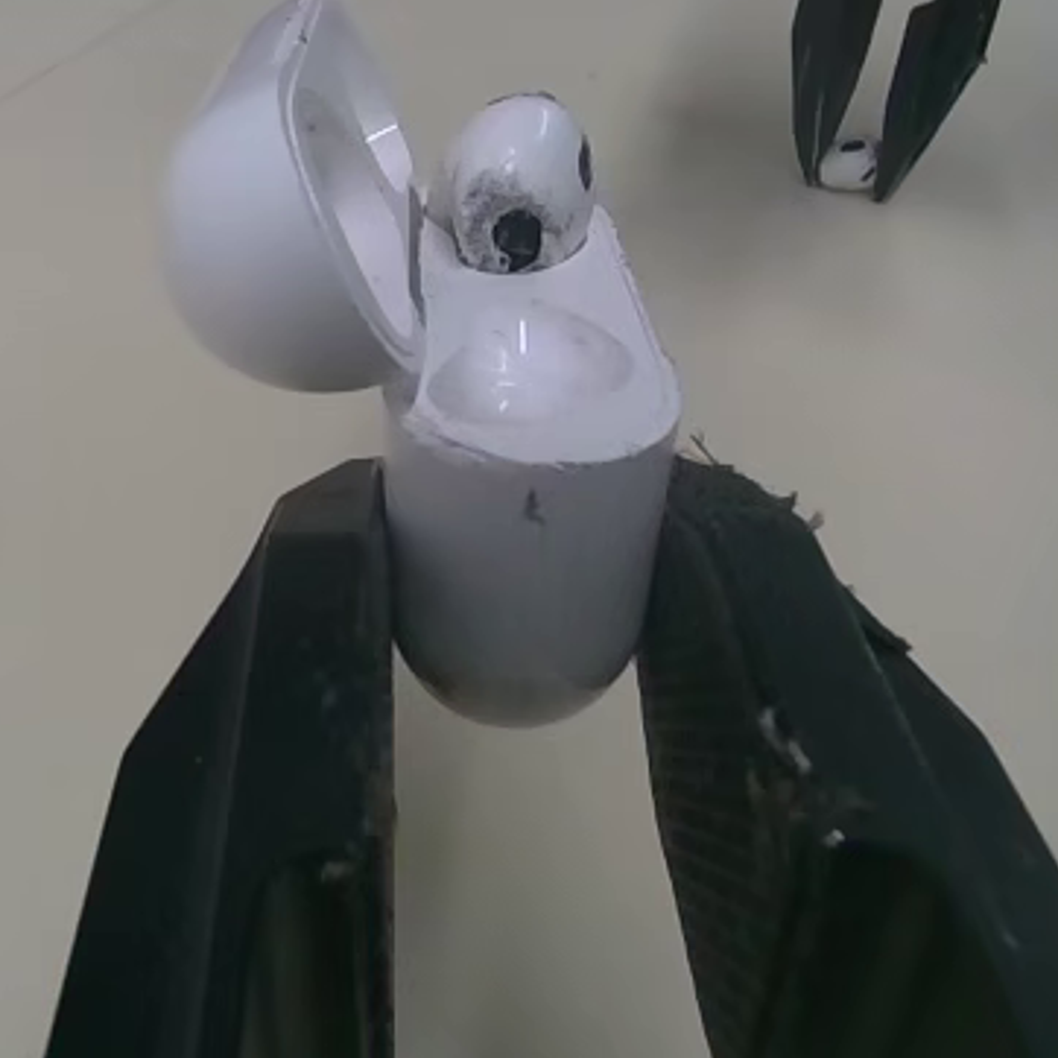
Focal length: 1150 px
Input: The earbud located at 515,179: how wide? Give it in millimeters. Reply in plain English.
Output: From the image, the width of the earbud located at 515,179 is estimated at 11mm.
Input: what is distance of the lid located at 287,203 to the camera
Give it in millimeters. Reply in plain English.
Output: Relative to the camera, the lid located at 287,203 sits at a depth of 72mm.
